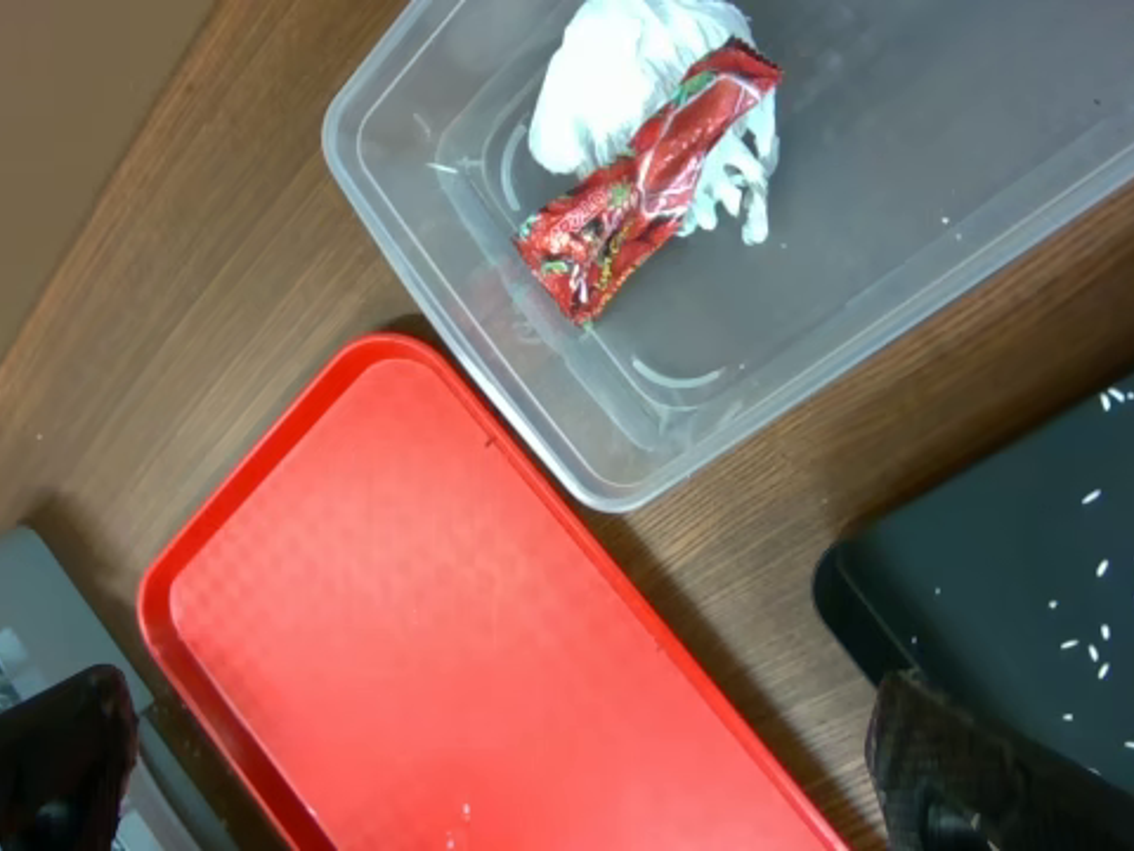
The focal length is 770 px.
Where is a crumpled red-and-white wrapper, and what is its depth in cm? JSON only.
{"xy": [639, 164], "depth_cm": 29.3}
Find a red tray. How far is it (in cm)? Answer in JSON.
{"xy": [438, 639], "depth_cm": 42.5}
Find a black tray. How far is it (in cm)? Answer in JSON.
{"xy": [1076, 544], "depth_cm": 29.8}
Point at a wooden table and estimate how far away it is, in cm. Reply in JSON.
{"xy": [107, 308], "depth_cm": 48.7}
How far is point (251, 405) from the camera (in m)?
0.45
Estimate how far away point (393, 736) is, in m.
0.45
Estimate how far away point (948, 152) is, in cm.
29.3
